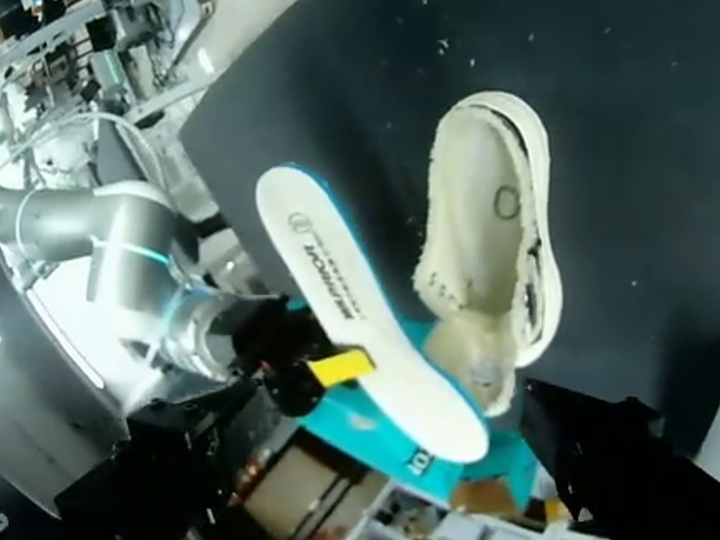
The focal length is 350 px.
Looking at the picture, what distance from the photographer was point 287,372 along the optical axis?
284 mm

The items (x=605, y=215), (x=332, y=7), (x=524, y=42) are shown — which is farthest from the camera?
(x=332, y=7)

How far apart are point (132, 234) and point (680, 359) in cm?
58.1

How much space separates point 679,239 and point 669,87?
0.12 m

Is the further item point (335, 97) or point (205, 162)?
point (205, 162)

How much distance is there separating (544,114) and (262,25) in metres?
1.46

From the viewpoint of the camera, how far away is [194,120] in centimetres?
51.5

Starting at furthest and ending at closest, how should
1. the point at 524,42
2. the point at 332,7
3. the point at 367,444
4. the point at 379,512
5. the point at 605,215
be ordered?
1. the point at 379,512
2. the point at 367,444
3. the point at 332,7
4. the point at 605,215
5. the point at 524,42

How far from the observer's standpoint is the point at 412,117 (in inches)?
10.79

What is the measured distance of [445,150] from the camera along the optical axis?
0.22m

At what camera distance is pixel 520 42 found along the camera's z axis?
0.586 ft

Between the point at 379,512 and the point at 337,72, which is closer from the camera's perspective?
the point at 337,72

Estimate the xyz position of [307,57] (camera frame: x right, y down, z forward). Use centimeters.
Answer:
(-5.5, -20.6, 29.6)

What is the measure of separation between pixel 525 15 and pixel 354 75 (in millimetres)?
161

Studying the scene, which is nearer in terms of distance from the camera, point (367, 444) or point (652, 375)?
point (652, 375)

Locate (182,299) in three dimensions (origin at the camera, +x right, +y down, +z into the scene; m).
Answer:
(-0.214, 0.035, 0.385)

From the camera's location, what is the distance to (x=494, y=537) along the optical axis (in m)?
1.69

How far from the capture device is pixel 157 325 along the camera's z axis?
0.35m

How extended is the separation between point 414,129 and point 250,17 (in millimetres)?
1430

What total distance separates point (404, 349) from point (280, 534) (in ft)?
11.29

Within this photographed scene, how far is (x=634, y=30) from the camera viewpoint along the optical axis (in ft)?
0.41

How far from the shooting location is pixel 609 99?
0.16 m

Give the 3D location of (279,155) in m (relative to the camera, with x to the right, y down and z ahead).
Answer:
(-0.105, -0.145, 0.426)
